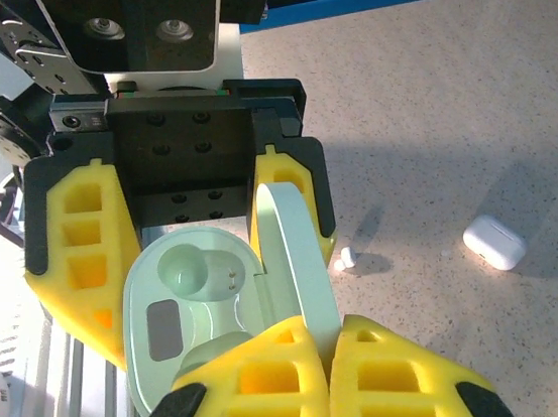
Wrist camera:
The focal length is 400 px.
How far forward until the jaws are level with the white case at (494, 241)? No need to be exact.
About 0.27m along the axis.
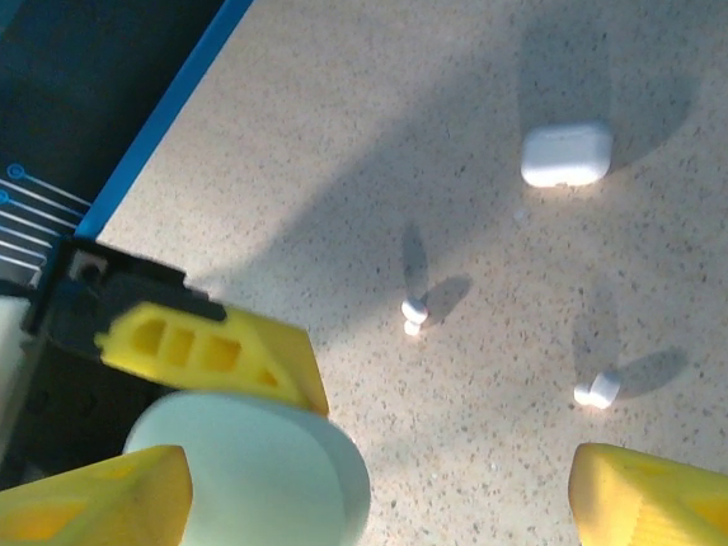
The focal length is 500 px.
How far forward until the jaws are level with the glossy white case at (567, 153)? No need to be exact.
About 0.27m along the axis.
